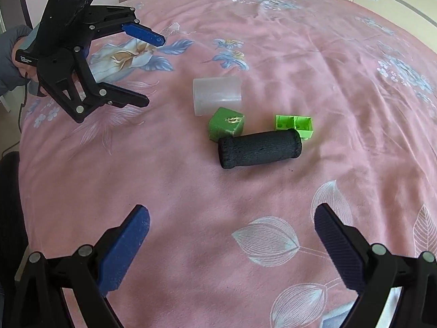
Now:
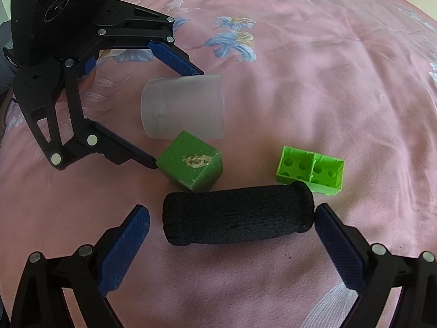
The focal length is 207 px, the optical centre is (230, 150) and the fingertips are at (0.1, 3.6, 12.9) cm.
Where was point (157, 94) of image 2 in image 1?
[201, 87]
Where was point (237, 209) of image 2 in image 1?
[261, 139]
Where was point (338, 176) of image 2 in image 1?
[309, 127]
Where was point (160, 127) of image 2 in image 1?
[203, 108]
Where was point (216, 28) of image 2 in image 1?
[216, 48]
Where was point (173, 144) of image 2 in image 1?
[216, 113]
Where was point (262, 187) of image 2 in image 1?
[272, 131]
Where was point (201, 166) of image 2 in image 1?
[237, 122]
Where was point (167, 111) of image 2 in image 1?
[208, 97]
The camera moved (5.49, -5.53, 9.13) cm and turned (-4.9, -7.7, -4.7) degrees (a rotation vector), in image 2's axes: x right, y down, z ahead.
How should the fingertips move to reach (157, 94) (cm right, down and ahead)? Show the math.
Same point in image 1: (201, 87)
Lens distortion: small
Corrected for the turn = (201, 87) rotated by (4.9, 7.7, 4.7) degrees = (235, 67)
Disparity in x = 235 - 157 = 78 px
Pixels from centre = 235 - 230 = 5 px
Depth = (focal length × move right - pixels from centre × move ahead) / disparity = (207 × 5.49 - 5 × 9.13) / 78 = (1136.43 - 45.65) / 78 = 1090.78 / 78 = 14.0 cm
Right of the camera ≈ -5.3 cm
Down from the camera ≈ -4.1 cm
From the fingertips = (right, down, depth) - fingertips = (-5.3, -4.1, 14.0) - (0.1, 3.6, 12.9) = (-5.4, -7.7, 1.1) cm
Between the fingers? no
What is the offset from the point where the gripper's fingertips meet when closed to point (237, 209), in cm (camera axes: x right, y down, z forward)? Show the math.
Same point in image 1: (261, 139)
Lens distortion: small
Corrected for the turn = (261, 139) rotated by (4.9, 7.7, 4.7) degrees = (292, 124)
Disparity in y = 124 - 209 = -85 px
Pixels from centre = 124 - 150 = -26 px
Depth = (focal length × move down - pixels from centre × move ahead) / disparity = (207 × (-5.53) - (-26) × 9.13) / (-85) = (-1144.71 - (-237.38)) / (-85) = -907.33 / (-85) = 10.7 cm
Right of the camera = (x - centre x) × depth / focal length = (237 - 230) × 10.7 / 207 = 0.4 cm
Down from the camera = (y - centre y) × depth / focal length = (209 - 150) × 10.7 / 207 = 3.0 cm
From the fingertips = (right, down, depth) - fingertips = (0.4, 3.0, 10.7) - (0.1, 3.6, 12.9) = (0.3, -0.6, -2.2) cm
Between the fingers? maybe
